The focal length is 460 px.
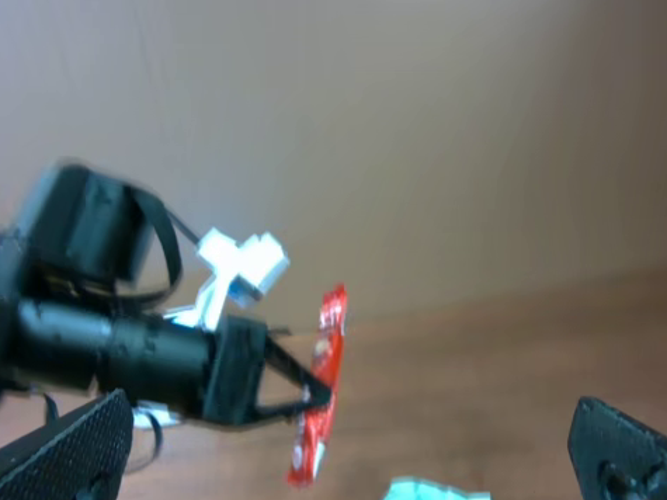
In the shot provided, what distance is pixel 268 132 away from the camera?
0.575 meters

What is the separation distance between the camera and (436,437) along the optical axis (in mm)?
402

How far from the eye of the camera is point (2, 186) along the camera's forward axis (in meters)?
0.615

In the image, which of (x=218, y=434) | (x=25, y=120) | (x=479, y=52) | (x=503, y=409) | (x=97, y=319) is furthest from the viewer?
(x=25, y=120)

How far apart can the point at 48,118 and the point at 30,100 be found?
0.095 feet

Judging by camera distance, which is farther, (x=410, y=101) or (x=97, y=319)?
(x=410, y=101)

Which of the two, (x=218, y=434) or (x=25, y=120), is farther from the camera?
(x=25, y=120)

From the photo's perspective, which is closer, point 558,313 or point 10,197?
point 558,313

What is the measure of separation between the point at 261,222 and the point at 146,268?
179 mm

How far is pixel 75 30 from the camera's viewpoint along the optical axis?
1.803 ft

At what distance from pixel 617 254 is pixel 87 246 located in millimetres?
630

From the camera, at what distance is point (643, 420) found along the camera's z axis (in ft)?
1.198

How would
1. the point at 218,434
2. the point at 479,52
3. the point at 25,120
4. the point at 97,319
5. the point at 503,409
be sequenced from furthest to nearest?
the point at 25,120, the point at 479,52, the point at 218,434, the point at 503,409, the point at 97,319

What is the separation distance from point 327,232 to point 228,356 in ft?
1.179

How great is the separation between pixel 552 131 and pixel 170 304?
1.851ft

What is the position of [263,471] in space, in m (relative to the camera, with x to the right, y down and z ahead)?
(-0.063, 0.199, 0.411)

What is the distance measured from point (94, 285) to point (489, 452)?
0.321 metres

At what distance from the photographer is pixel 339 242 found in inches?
24.29

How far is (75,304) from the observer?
0.831ft

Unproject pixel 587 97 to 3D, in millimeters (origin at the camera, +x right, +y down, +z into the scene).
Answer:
(313, -187, 544)

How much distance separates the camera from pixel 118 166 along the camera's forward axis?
59.8 cm

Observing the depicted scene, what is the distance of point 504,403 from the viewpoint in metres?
0.424

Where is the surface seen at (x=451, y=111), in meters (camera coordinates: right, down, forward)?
(0.146, -0.171, 0.557)
